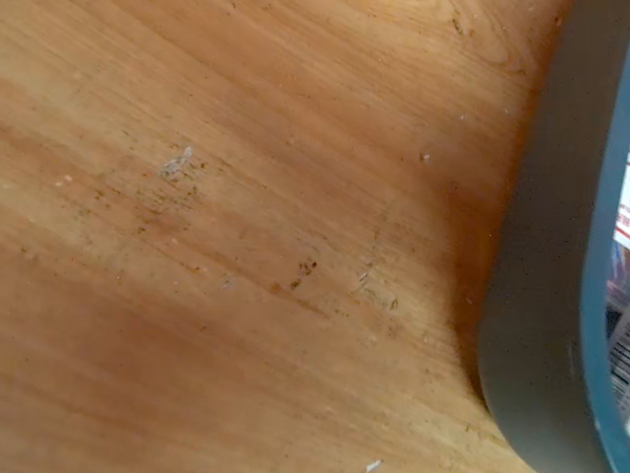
The spot at pixel [616, 339] lies at roughly eight inches from the camera.
The spot at pixel [26, 66] has a depth from the camera of six inches.
A straight line from the spot at pixel [26, 66] to the spot at pixel [129, 395] would be four inches long.
The camera is separated from the spot at pixel [378, 247] by seven inches.
In this image, the depth of the spot at pixel [431, 472] is roughly seven inches.
Taking depth into account, the spot at pixel [378, 247] and the spot at pixel [431, 472] are three inches apart.
